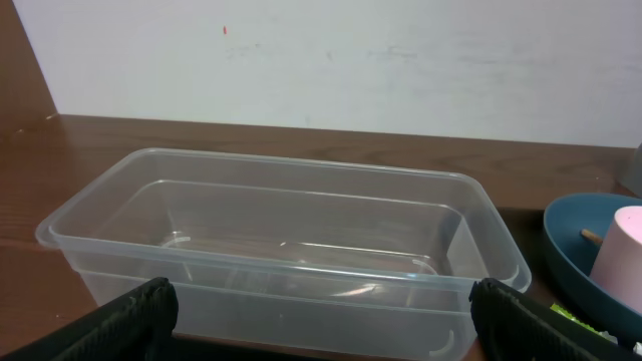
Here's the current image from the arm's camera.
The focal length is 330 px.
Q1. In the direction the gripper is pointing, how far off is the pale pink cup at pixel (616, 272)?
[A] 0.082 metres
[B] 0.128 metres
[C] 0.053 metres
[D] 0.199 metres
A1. [B]

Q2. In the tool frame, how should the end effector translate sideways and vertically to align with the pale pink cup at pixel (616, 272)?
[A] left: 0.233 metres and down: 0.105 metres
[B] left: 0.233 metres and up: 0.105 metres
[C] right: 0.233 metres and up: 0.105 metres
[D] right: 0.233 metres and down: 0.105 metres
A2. [D]

